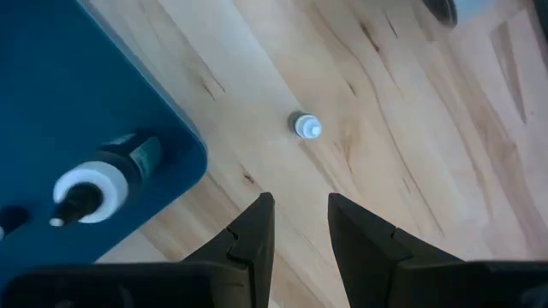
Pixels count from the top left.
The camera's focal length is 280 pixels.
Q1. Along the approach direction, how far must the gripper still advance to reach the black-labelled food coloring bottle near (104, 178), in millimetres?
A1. 20 millimetres

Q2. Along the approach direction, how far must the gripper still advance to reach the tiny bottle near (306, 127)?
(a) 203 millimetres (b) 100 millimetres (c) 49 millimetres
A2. b

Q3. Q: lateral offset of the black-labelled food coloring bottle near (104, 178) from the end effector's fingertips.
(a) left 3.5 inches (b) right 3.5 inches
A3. a

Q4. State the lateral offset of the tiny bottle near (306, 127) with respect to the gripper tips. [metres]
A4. right 0.012 metres

